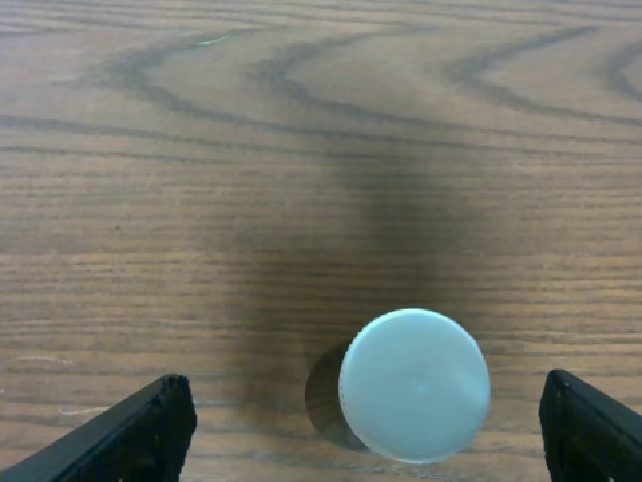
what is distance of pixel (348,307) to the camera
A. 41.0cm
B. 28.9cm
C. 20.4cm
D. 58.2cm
C
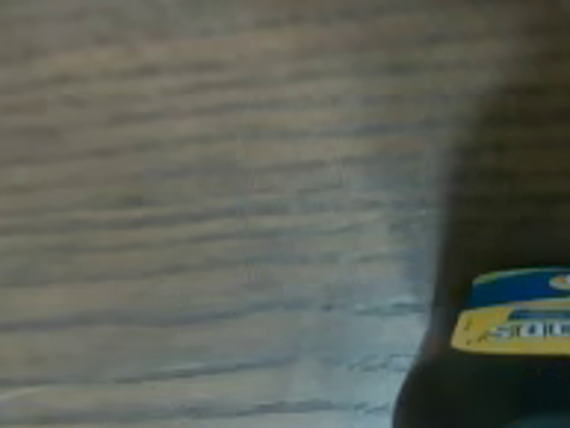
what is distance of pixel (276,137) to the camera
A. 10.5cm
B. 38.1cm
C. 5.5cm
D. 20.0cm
D
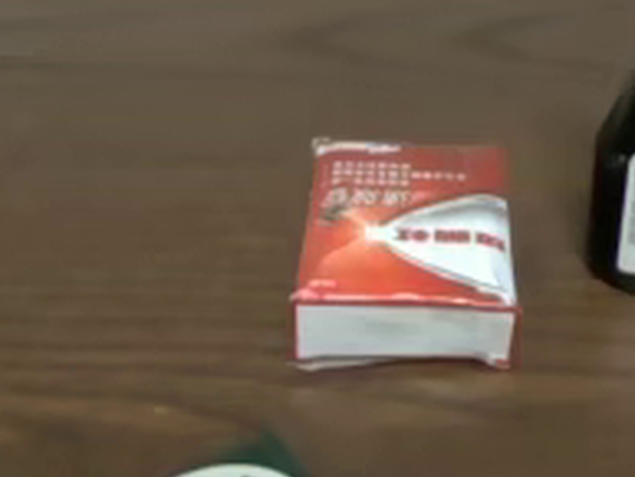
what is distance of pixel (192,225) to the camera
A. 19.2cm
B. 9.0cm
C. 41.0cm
C
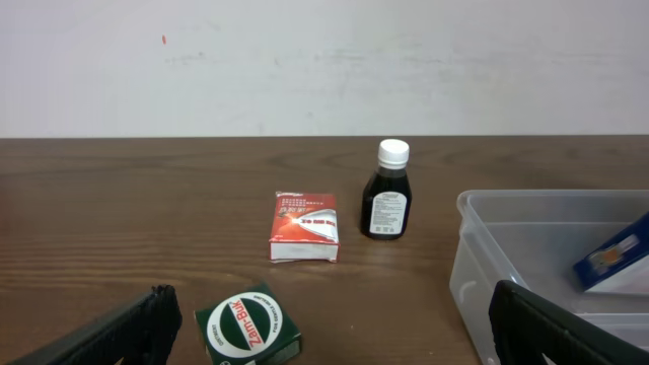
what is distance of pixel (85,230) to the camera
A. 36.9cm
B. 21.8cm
A
